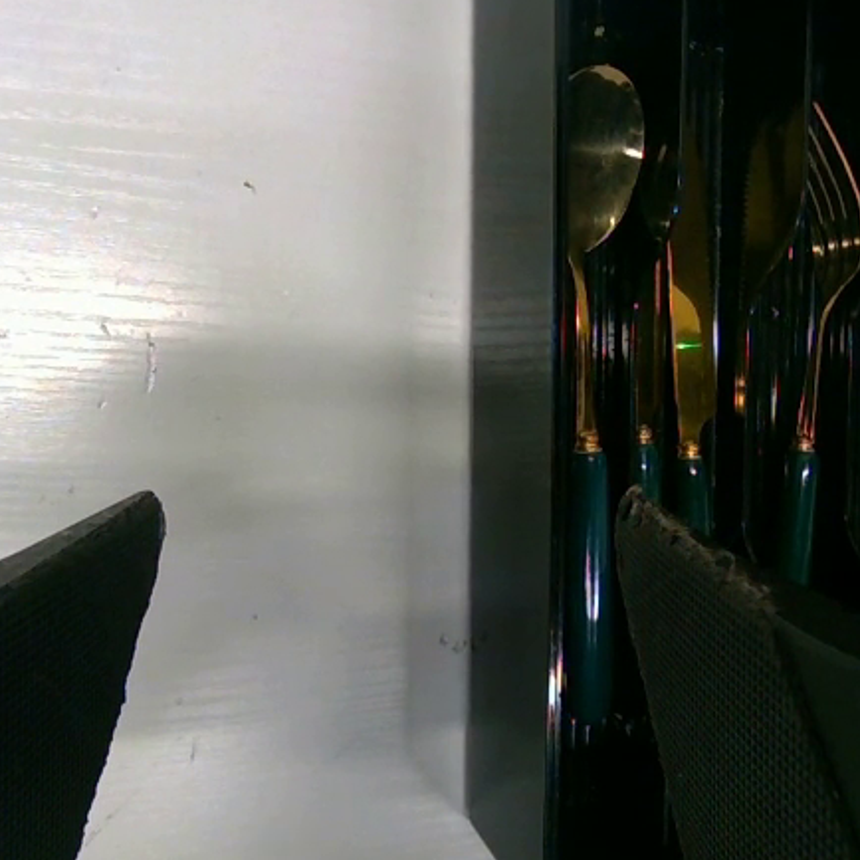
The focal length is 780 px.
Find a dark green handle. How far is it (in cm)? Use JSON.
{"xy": [589, 571], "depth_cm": 22.0}
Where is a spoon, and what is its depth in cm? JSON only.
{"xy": [607, 123], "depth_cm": 20.1}
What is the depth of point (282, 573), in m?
0.213
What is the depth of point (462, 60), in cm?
22.3
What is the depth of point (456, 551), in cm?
22.9
